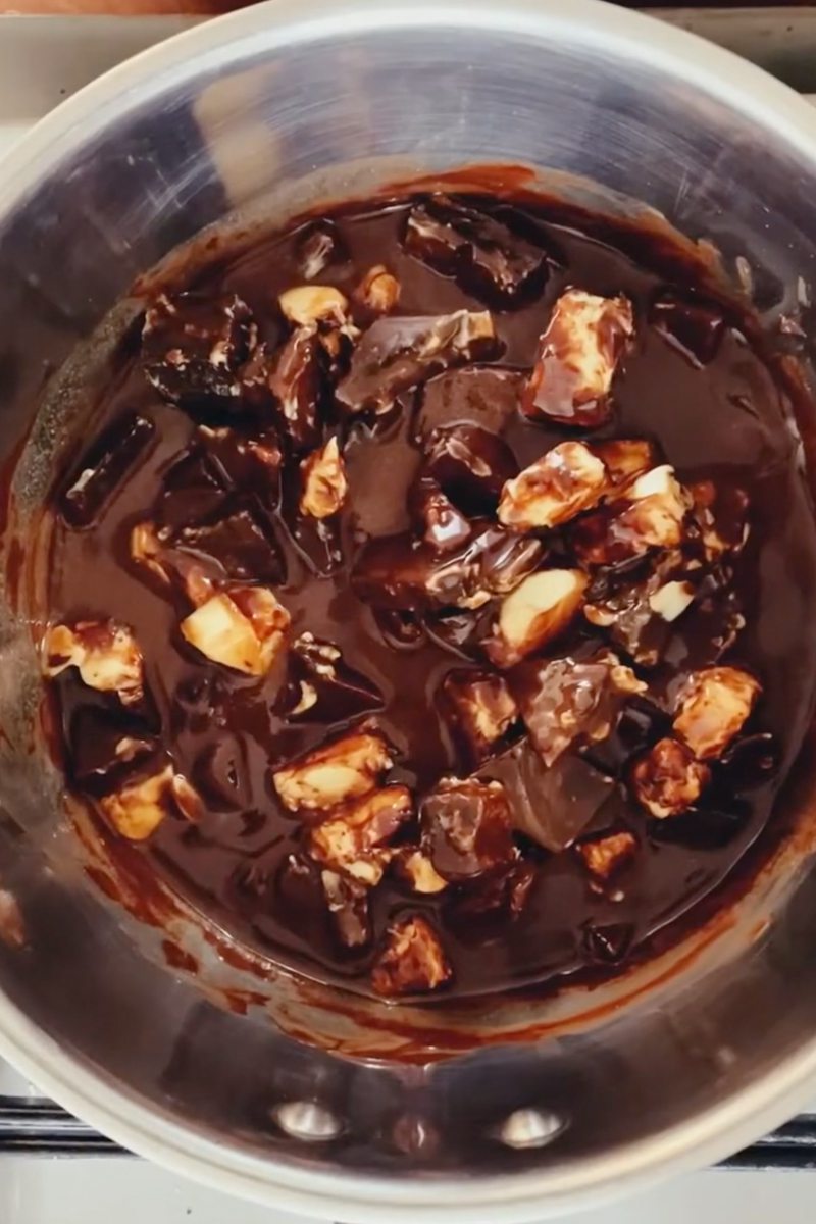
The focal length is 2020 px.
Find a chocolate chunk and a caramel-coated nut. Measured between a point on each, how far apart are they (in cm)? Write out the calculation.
Chocolate chunk: pixel (442, 573), depth ≈ 37.4 cm
Caramel-coated nut: pixel (333, 772), depth ≈ 38.0 cm
Difference across the image ≈ 4.3 cm
Depth difference = 38.0 - 37.4 = 0.6 cm
Distance = sqrt(difference across the image^2 + depth difference^2) = sqrt(4.3^2 + 0.6^2) = 4.3 cm
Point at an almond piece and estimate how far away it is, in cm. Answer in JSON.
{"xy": [578, 359], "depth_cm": 37.6}
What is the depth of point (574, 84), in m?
0.36
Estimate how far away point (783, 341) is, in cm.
39.0
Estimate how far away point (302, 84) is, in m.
0.36
